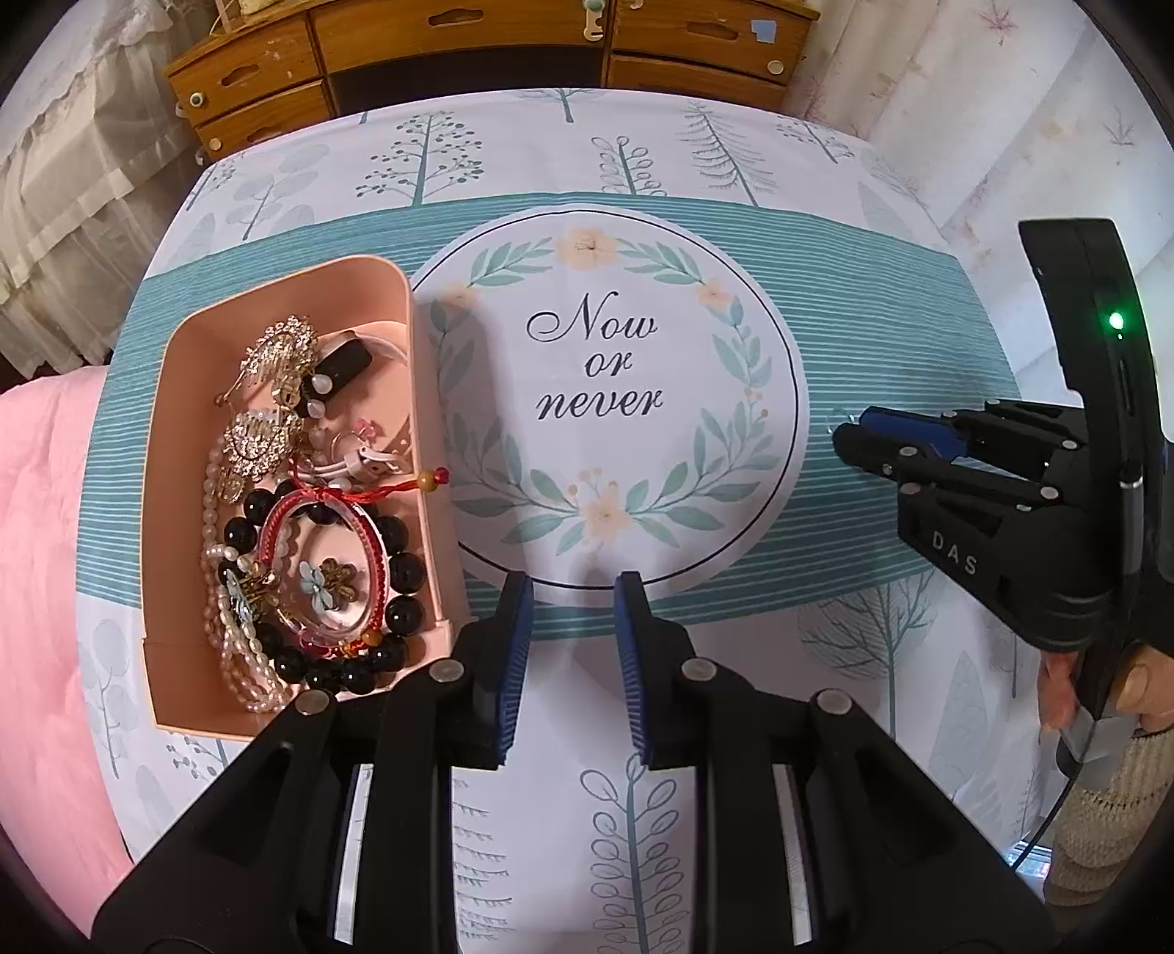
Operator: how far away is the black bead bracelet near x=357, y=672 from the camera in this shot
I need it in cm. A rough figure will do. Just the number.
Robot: 14
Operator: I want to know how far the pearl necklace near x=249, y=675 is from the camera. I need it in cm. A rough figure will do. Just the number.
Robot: 14
